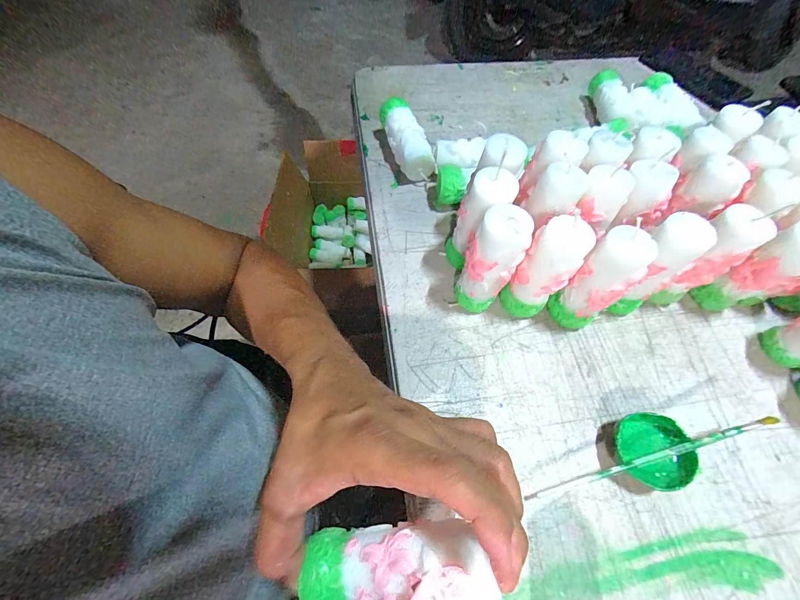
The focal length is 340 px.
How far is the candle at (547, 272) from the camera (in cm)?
29.5
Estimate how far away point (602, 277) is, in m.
0.276
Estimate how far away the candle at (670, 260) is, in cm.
30.4
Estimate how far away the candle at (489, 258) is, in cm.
29.7
